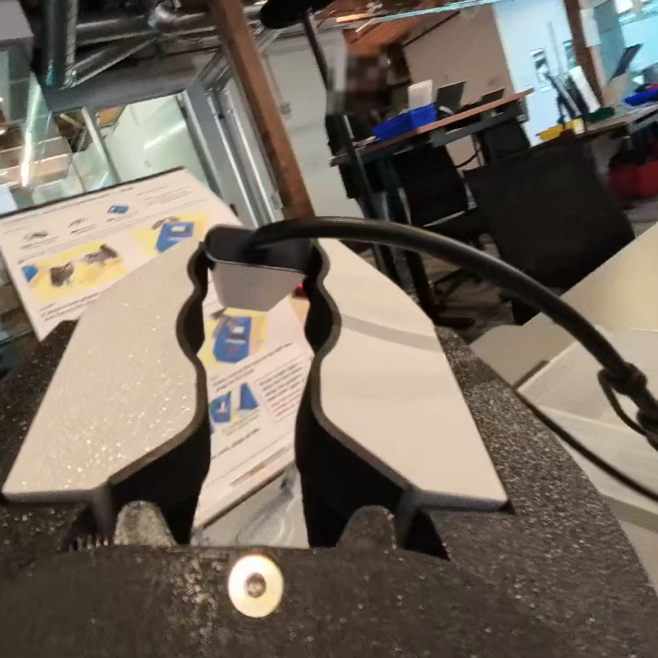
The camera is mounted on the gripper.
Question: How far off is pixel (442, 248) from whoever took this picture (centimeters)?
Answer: 10.8 centimeters

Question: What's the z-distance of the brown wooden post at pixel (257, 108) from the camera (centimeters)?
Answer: 298.1 centimeters

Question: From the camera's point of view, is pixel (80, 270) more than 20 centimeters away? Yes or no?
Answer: yes

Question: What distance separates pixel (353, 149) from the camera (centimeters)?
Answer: 208.3 centimeters

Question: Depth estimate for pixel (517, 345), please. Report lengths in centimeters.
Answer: 92.0 centimeters

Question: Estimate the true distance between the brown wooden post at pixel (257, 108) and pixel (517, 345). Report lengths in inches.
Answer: 108.6 inches

